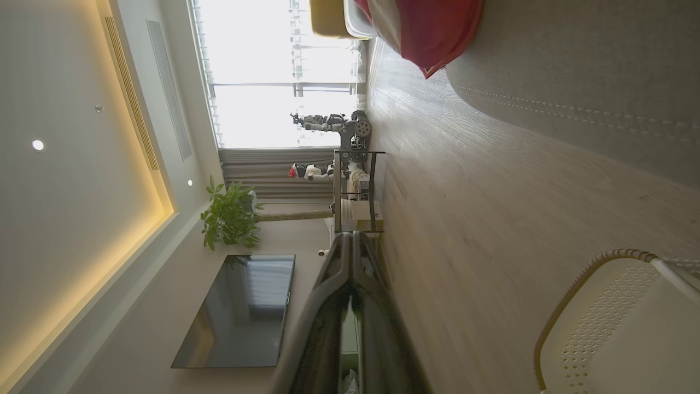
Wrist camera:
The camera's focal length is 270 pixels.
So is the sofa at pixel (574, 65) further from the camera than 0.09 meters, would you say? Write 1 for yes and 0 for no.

1

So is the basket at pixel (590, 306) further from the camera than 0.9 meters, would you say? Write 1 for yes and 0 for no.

0

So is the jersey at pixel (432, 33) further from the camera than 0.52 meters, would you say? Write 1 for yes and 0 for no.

0

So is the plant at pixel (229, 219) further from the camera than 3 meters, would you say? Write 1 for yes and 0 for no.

1

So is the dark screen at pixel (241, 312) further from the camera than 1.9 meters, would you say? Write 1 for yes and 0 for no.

1

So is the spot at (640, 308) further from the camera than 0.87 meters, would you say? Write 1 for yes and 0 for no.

0

